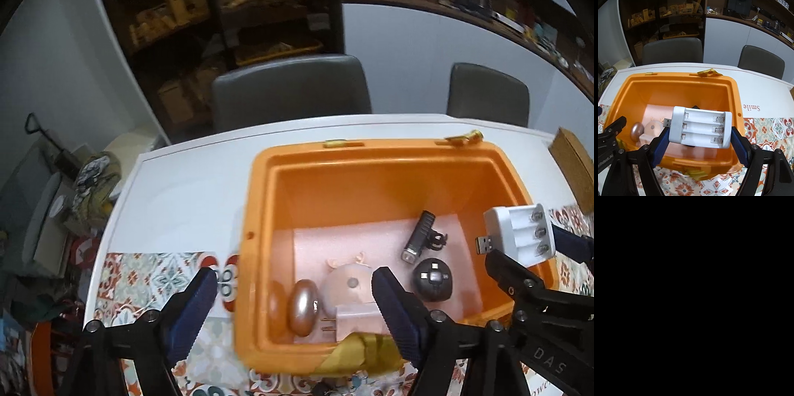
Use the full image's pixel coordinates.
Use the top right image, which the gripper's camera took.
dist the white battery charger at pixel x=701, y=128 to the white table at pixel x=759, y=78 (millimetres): 495
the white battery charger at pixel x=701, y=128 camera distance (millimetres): 110
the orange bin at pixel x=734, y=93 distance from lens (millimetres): 177
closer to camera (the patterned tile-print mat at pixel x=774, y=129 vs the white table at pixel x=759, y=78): patterned tile-print mat
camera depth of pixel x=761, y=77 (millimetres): 438
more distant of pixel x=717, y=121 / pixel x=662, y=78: pixel x=662, y=78
